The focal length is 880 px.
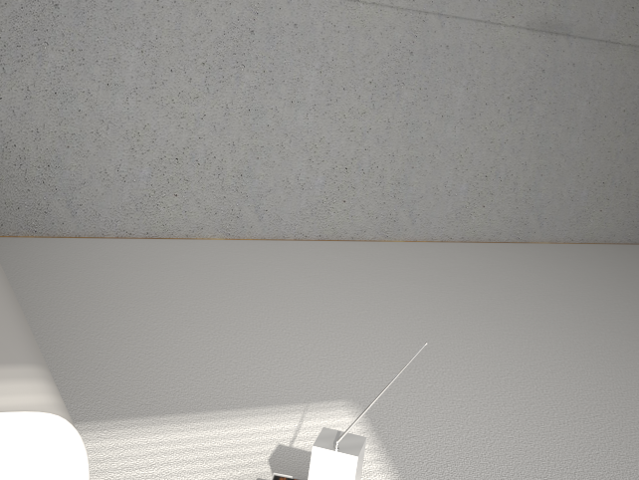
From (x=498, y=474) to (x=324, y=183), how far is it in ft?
7.50

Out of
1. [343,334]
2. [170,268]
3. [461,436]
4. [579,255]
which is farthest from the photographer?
[579,255]

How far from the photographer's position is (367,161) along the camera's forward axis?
4.41 meters

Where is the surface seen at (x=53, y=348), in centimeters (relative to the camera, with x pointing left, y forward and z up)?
(77, 263, -31)

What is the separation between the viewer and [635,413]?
9.01ft

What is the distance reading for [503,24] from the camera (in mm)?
4560

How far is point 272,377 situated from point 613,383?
45.5 inches

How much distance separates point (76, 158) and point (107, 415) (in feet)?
5.73

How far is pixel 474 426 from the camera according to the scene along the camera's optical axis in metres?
2.50

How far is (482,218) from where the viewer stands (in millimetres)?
4831

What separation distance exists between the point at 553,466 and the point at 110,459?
1098mm

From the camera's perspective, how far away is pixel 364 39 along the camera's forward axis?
4211mm

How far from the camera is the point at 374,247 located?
4393mm

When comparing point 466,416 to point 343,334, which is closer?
point 466,416

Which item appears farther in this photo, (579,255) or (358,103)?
(579,255)

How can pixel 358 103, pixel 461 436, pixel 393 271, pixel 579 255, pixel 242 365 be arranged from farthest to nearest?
1. pixel 579 255
2. pixel 358 103
3. pixel 393 271
4. pixel 242 365
5. pixel 461 436

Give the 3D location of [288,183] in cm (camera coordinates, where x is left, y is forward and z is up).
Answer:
(15, 423, 27)

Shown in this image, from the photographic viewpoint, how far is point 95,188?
382 centimetres

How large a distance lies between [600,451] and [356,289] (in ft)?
4.53

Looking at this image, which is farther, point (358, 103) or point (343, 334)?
point (358, 103)

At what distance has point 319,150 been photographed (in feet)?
14.0

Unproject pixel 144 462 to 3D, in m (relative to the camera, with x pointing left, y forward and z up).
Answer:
(0.39, 2.07, -0.49)

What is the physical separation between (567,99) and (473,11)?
2.76 feet
